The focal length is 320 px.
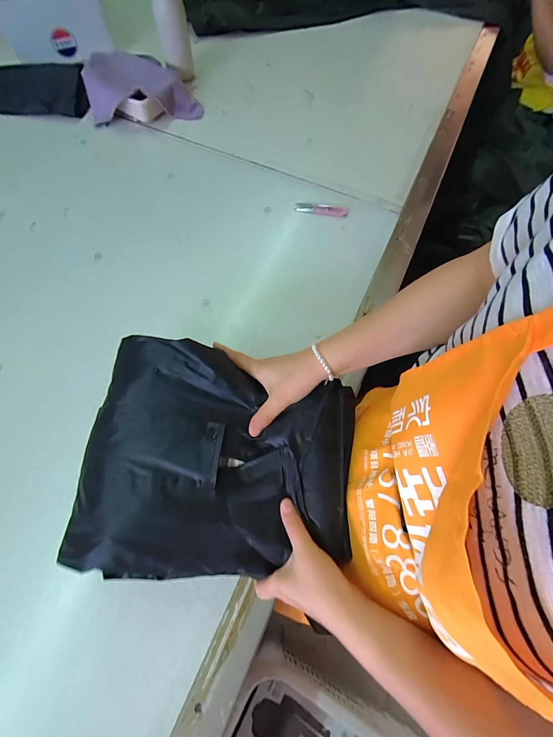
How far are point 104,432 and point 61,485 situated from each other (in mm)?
167

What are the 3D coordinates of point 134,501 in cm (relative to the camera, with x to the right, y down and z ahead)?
(-14.3, 13.4, 31.8)

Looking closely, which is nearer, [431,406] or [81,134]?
[431,406]

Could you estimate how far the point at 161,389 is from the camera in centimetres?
35.8

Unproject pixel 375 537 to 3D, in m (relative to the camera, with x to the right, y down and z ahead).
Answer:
(0.095, 0.162, 0.302)

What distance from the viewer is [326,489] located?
1.111 feet

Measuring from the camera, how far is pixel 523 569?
0.514 ft

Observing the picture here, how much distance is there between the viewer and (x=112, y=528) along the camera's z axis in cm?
30.7

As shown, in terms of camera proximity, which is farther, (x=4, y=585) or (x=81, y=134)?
(x=81, y=134)

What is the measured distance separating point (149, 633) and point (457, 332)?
46.1cm

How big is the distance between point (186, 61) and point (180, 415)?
0.889 metres

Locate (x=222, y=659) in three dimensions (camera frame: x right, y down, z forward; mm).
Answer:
(-61, 326, 353)

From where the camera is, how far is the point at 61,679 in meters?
0.351

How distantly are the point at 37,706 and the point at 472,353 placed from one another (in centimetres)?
56.0

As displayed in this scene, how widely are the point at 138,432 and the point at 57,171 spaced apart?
60.8cm

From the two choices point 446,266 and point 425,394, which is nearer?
point 425,394

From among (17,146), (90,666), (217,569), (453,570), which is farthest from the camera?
(17,146)

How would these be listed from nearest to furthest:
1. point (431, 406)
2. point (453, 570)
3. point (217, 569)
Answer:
point (453, 570)
point (431, 406)
point (217, 569)

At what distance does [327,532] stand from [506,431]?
0.690 ft

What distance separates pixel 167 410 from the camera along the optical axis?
355 mm

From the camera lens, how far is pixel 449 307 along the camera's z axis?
0.323 m

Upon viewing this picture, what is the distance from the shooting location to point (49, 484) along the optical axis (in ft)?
1.455

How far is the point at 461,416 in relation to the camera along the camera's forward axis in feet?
0.682
